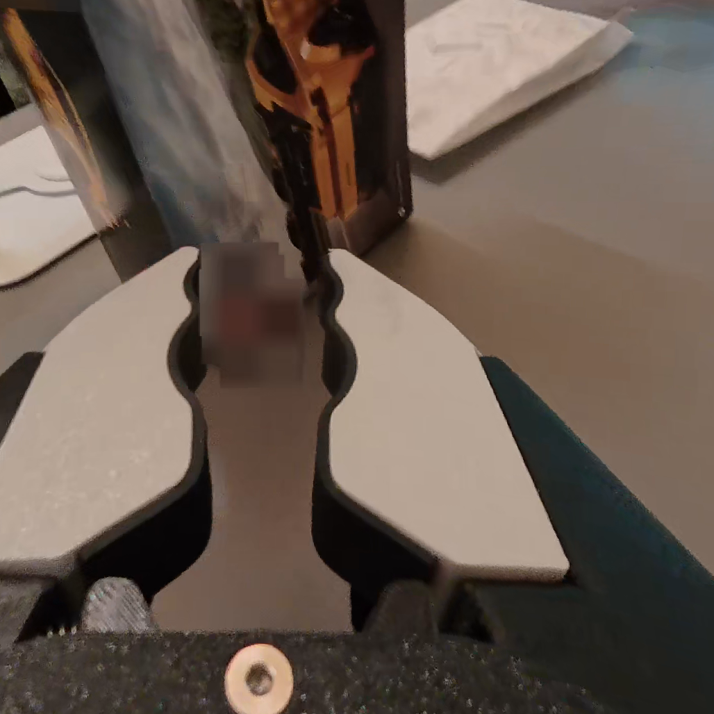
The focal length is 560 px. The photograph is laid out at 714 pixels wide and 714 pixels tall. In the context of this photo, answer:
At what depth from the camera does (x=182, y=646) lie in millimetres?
53

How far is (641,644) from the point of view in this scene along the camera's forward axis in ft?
0.214

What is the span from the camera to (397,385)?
0.091 metres

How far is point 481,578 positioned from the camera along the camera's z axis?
0.068 m

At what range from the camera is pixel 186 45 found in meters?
0.158

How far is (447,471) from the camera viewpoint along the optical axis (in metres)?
0.078

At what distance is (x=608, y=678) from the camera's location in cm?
6.2

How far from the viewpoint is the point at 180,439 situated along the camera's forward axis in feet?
0.249

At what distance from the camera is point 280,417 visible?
0.796 ft
